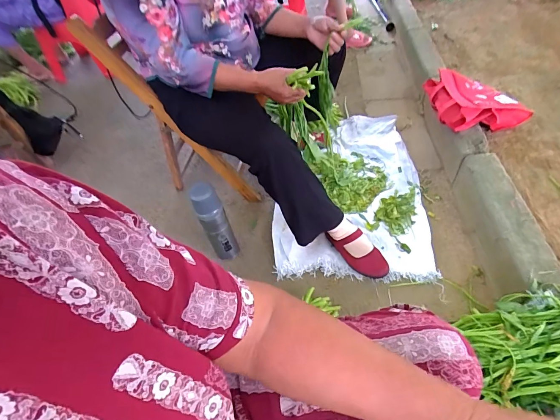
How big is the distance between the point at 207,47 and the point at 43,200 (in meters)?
0.753

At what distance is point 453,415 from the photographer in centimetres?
25.5

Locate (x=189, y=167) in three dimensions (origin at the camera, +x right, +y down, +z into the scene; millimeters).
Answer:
(-381, -178, 1371)

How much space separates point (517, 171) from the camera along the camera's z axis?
1.022 m

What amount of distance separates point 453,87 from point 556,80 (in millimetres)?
589

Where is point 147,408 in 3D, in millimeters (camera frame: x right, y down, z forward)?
(-90, 135, 218)

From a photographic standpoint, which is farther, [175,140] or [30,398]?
[175,140]

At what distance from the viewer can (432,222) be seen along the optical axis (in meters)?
1.054

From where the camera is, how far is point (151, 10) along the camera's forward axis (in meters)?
0.720

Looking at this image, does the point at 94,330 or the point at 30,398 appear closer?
the point at 30,398

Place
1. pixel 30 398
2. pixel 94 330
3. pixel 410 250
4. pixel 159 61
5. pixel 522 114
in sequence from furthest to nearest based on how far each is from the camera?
pixel 522 114 → pixel 410 250 → pixel 159 61 → pixel 94 330 → pixel 30 398

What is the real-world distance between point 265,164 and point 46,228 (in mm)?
660

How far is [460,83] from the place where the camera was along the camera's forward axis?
3.840 ft

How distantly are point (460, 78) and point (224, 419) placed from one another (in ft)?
4.354

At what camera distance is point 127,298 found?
0.215 metres

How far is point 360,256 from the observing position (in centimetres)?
92.7

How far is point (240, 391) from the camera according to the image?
1.151 ft

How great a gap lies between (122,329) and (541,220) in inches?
41.89

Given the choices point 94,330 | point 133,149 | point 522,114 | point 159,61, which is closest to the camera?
point 94,330

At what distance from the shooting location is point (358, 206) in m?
1.101

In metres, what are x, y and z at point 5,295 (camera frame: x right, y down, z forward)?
(-0.140, 0.044, 0.166)

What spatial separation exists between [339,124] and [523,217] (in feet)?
2.634

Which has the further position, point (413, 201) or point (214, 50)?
point (413, 201)
